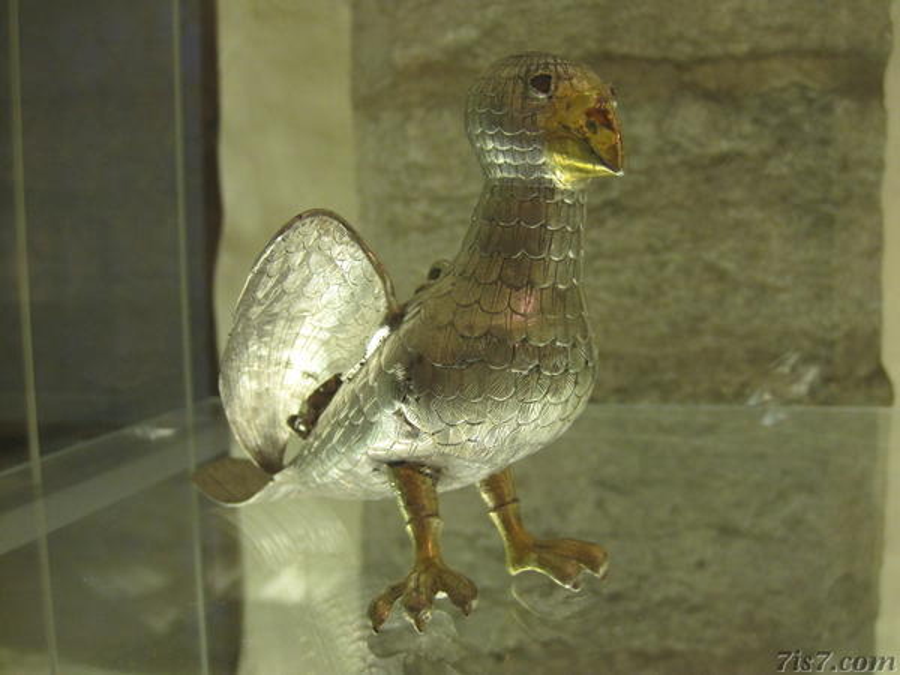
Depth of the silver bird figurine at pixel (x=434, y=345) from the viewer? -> It's 38.4 cm away.
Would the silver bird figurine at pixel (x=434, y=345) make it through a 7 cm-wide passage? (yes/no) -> No.
